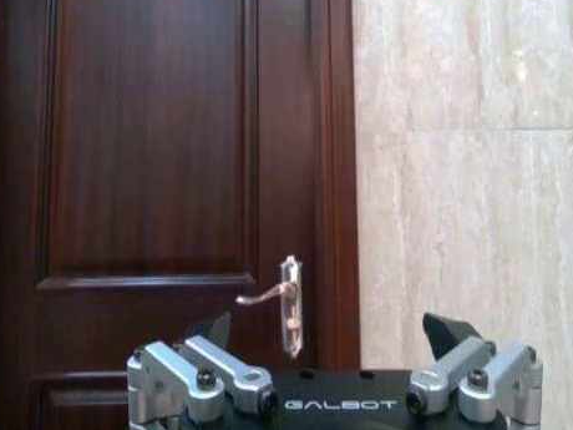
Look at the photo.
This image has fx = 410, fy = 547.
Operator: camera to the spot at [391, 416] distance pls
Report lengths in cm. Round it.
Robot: 12cm
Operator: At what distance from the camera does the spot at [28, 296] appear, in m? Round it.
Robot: 0.82m
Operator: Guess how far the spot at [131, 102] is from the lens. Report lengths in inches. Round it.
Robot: 33in
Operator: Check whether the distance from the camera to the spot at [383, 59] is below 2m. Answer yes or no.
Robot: yes
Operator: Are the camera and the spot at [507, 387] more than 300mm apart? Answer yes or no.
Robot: no
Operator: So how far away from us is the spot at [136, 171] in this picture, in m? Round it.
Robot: 0.83m
